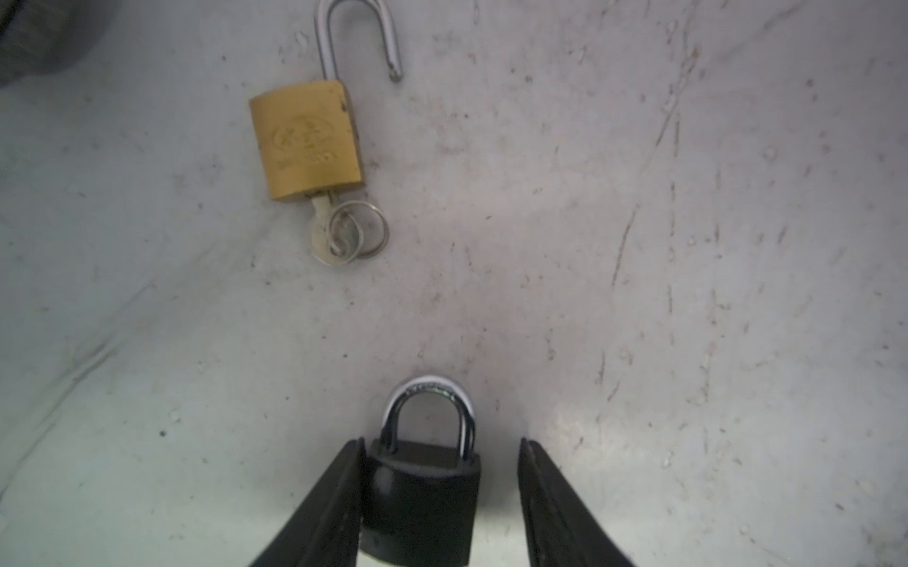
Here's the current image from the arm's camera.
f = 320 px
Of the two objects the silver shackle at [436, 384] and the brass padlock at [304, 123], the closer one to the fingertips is the silver shackle.
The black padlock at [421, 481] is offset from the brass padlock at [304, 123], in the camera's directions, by 2.9 cm right, 8.5 cm down and 0.2 cm forward.
